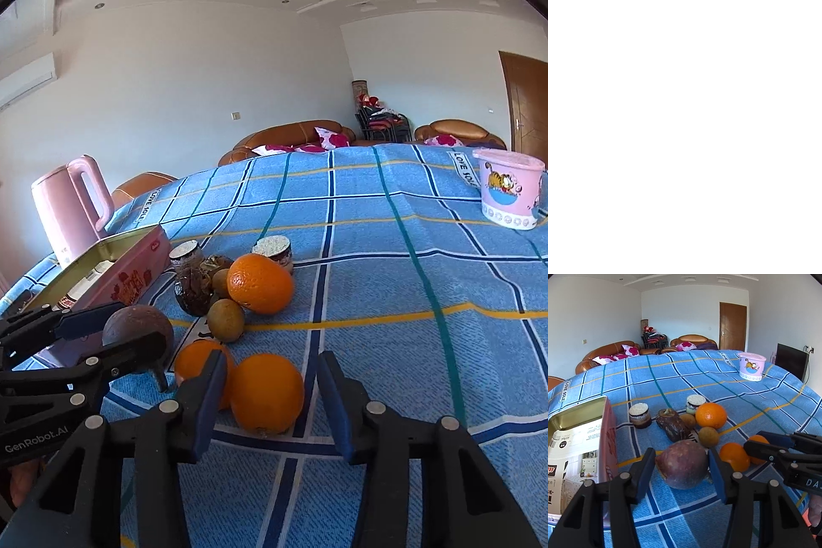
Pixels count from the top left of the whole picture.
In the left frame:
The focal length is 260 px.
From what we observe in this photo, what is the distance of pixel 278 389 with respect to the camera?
0.321ft

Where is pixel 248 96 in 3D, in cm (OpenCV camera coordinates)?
(-29.5, -208.0, 249.1)

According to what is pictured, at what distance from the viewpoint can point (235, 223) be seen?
34.8cm

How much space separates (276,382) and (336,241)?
18.0 centimetres

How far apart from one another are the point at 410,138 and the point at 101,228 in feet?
13.847

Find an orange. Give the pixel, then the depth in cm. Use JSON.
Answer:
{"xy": [267, 392], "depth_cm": 9.7}

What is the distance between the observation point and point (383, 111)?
3.062 metres

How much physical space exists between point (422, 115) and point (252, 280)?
4328 millimetres

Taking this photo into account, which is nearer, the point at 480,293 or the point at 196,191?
the point at 480,293

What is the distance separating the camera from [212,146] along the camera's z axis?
2460 mm

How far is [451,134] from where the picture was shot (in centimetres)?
244.4

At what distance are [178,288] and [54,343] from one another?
0.120 m

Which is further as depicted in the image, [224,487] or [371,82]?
[371,82]

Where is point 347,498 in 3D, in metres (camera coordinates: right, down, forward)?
(0.030, 0.090, 0.072)

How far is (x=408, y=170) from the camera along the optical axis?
340 millimetres

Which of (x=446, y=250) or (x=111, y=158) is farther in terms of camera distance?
(x=111, y=158)

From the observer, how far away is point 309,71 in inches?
112.01

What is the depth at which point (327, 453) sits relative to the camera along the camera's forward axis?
3.60 inches
